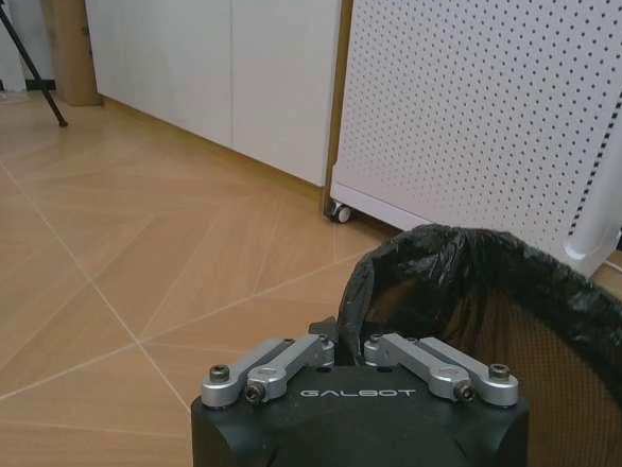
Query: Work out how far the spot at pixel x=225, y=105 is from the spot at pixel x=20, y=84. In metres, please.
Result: 1.81 metres or so.
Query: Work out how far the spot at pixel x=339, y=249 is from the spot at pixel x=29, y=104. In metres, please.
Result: 1.94 metres or so.
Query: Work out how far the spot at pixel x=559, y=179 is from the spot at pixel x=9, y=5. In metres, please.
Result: 2.80 metres or so.
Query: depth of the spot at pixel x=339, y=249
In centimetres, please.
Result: About 90 centimetres from the camera.
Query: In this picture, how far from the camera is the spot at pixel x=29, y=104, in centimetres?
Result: The camera is 204 centimetres from the spot at pixel x=29, y=104.
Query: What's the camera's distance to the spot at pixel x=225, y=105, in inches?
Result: The spot at pixel x=225, y=105 sits about 49 inches away.
